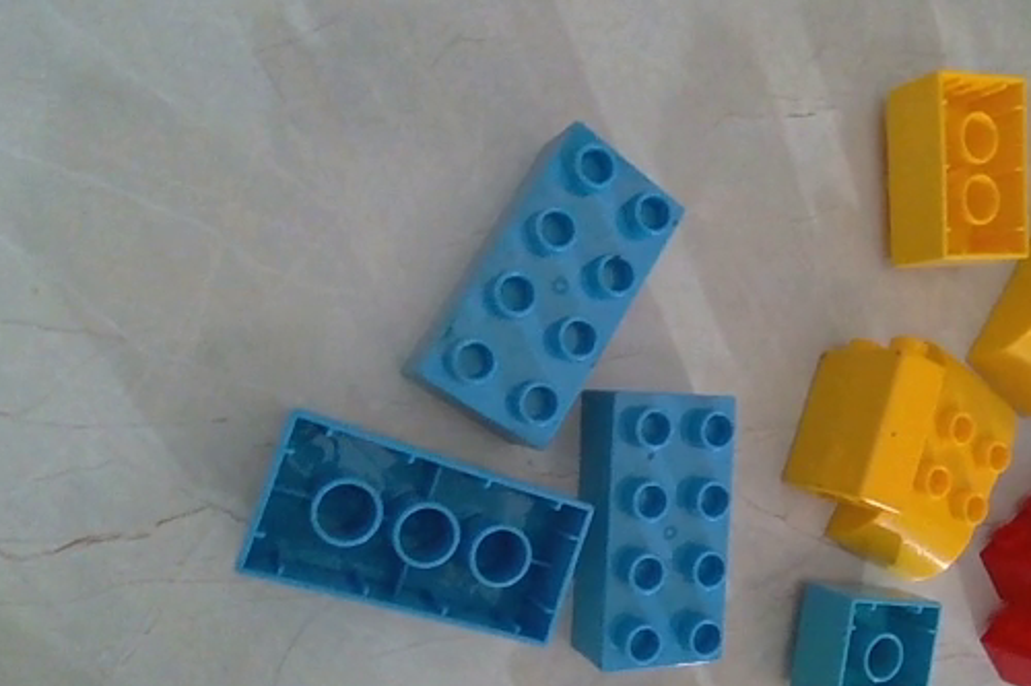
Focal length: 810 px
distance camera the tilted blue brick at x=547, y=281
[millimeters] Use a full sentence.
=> The distance between the lens and the tilted blue brick at x=547, y=281 is 170 mm.
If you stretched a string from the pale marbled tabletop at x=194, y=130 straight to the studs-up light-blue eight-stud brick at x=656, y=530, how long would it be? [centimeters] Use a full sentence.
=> The actual distance between the pale marbled tabletop at x=194, y=130 and the studs-up light-blue eight-stud brick at x=656, y=530 is close to 12.5 cm.
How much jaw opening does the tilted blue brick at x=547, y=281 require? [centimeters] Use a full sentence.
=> The span of the tilted blue brick at x=547, y=281 from edge to edge is 3.3 cm.
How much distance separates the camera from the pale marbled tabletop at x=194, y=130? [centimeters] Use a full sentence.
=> The distance from the camera to the pale marbled tabletop at x=194, y=130 is 15.7 cm.
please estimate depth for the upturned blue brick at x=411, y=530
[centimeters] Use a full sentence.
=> The camera is separated from the upturned blue brick at x=411, y=530 by 16.3 cm.
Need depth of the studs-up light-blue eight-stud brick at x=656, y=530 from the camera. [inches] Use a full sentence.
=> Looking through the camera, the studs-up light-blue eight-stud brick at x=656, y=530 is about 7.3 in away.
